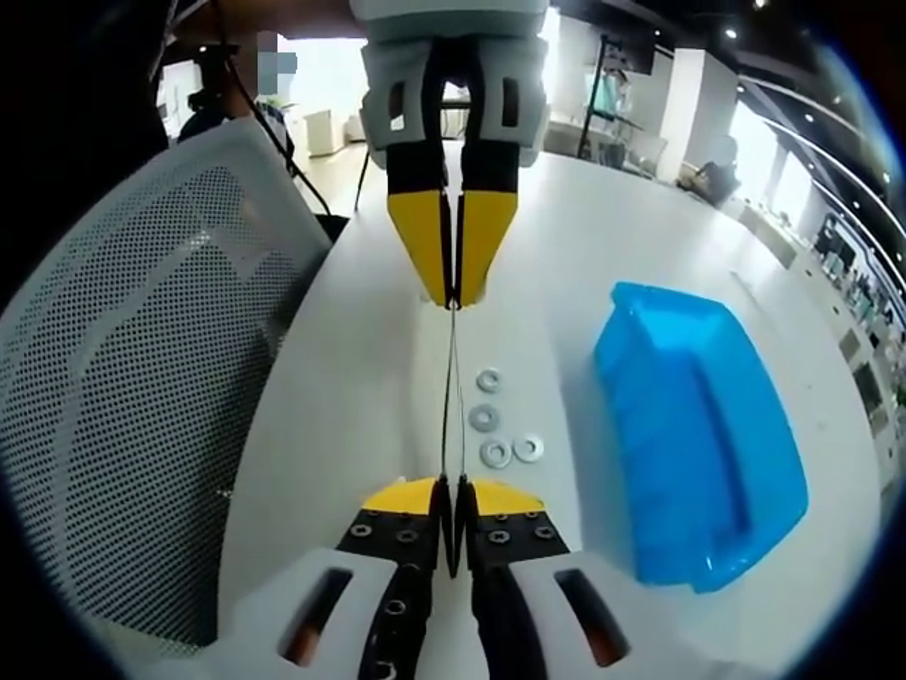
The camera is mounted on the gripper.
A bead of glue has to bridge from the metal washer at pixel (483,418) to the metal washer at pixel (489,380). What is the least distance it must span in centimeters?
0.9
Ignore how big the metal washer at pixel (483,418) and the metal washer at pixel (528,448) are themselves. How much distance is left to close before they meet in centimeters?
1.2
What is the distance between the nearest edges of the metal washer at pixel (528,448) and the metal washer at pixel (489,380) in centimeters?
3.0
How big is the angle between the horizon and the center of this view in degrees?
48
